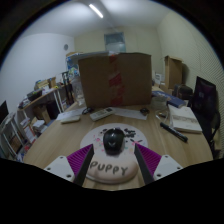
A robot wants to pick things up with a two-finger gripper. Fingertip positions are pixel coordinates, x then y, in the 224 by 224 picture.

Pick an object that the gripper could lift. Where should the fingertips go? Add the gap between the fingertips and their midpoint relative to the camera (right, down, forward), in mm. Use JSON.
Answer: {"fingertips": [[101, 141], [127, 142]], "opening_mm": 90, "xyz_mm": [6, 100, 279]}

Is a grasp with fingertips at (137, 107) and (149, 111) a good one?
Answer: No

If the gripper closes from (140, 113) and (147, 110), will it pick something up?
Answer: Yes

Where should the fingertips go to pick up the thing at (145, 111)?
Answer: [[138, 111], [151, 112]]

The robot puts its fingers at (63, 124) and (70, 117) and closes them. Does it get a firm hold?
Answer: Yes

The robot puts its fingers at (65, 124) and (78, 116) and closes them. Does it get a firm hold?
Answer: Yes

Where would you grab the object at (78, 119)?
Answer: [[69, 123], [74, 115]]

